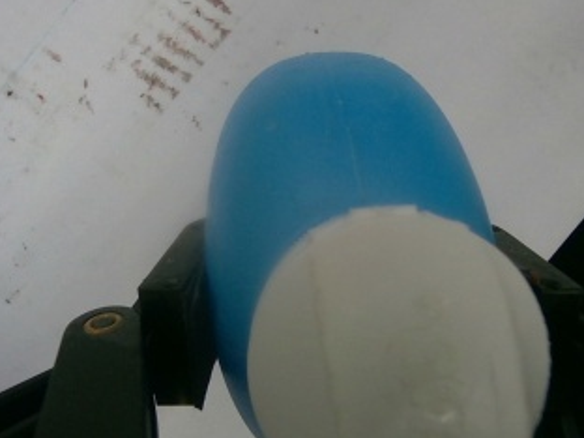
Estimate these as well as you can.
what is distance of the point at (367, 21) to the camera
I need it in inches.
Answer: 8.9
Locate the bottle and estimate the distance from the camera (inches).
Answer: (334, 161), 2.8 in
Give me the range from the camera to the point at (573, 23). I need it in inches.
Answer: 9.0
